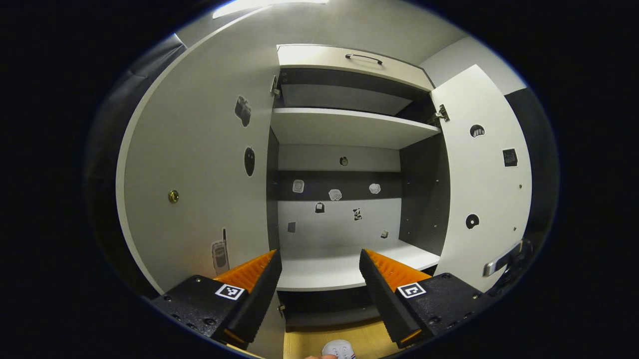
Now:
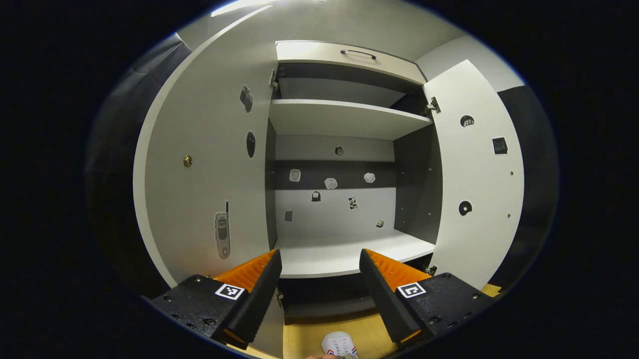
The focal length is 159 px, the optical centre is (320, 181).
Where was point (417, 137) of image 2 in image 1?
[423, 146]
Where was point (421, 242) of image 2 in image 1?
[426, 253]
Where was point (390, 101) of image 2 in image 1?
[396, 109]
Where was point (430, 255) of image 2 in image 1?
[434, 267]
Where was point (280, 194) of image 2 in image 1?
[283, 205]
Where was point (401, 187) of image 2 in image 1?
[407, 198]
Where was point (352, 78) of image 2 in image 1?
[357, 85]
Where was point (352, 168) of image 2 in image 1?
[357, 179]
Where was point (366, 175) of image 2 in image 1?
[371, 186]
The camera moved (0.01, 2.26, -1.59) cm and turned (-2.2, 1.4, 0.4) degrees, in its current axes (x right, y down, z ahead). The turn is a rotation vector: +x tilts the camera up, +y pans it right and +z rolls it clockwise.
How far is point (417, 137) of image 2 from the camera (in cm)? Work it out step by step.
Same point in image 1: (423, 146)
Lens distortion: too large to triangulate
Depth ≈ 47.4 cm
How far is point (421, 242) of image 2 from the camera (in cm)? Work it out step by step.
Same point in image 1: (426, 253)
Lens distortion: too large to triangulate
Depth ≈ 41.9 cm
